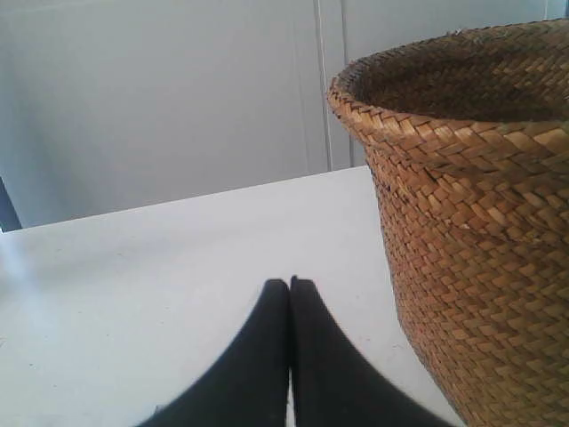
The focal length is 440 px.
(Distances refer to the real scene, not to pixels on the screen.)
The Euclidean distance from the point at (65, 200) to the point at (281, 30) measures 69 cm.
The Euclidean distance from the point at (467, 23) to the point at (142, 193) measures 98 cm.
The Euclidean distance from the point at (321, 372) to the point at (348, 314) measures 36 cm.
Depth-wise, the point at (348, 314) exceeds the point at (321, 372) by 35 cm.
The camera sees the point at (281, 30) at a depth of 108 cm.
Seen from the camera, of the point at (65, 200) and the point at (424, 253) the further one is the point at (65, 200).
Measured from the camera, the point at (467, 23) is 118 cm away.
